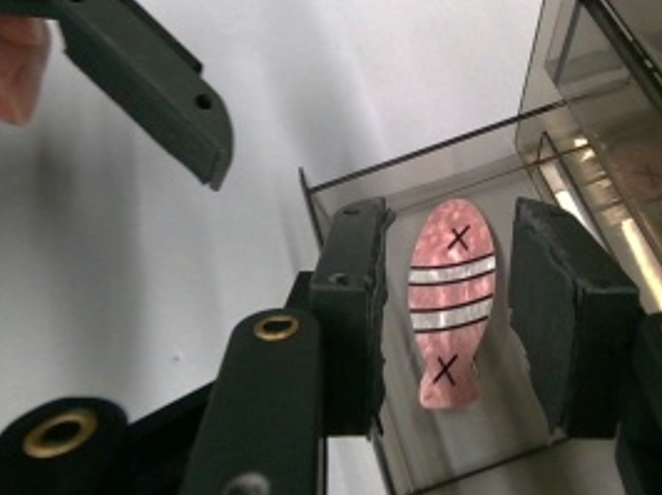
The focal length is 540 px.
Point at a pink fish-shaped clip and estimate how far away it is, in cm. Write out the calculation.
Pixel: (446, 302)
Edge pixels: (452, 200), (452, 406)
Size in the image = 406 − 200 = 206 px
Real size ≈ 5.5 cm
Distance = focal length × real size / size in the image = 540 × 5.5 / 206 = 14.4 cm
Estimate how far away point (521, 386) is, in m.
0.138
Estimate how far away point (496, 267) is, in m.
0.149
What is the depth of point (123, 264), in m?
0.164
